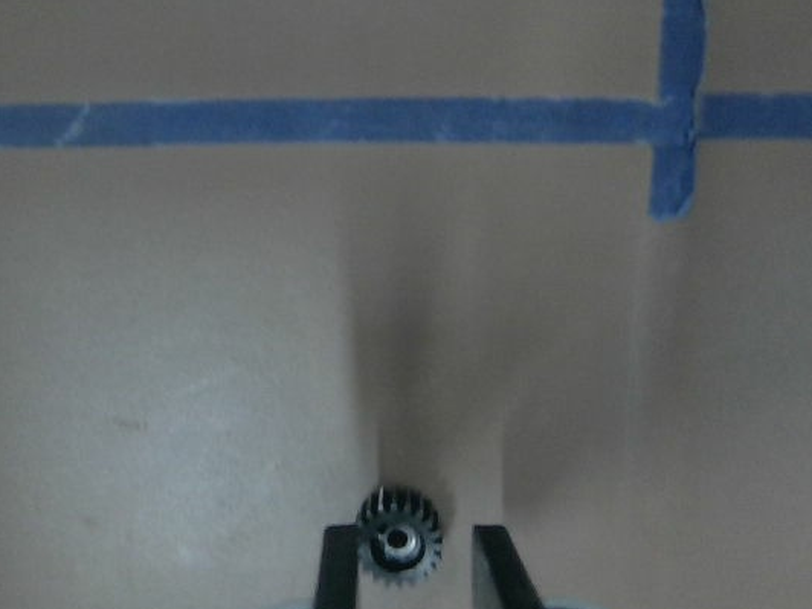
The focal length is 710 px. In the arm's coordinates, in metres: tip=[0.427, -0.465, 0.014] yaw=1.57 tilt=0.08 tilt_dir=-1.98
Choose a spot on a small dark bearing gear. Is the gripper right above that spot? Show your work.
Small dark bearing gear: at (400, 542)
Going straight down, the gripper lands at: (414, 543)
Error right in the picture ~ -0.004 m
Error up in the picture ~ 0.000 m
Picture right, in the arm's axes = (cos(yaw), sin(yaw)) = (cos(1.57), sin(1.57)) = (0.001, 1.000)
Picture up, in the arm's axes = (-sin(yaw), cos(yaw)) = (-1.000, 0.001)
Move = error right * picture right + error up * picture up = -0.004 * (0.001, 1.000) + 0.000 * (-1.000, 0.001) = (0.000, -0.004) m
Goal = tip + move = (0.427, -0.465) + (0.000, -0.004) = (0.427, -0.469) m
Distance to move = sqrt(0.000**2 + (-0.004)**2) = 0.004 m
Lined up (within 0.02 m)? 0.004 < 0.02, so yes
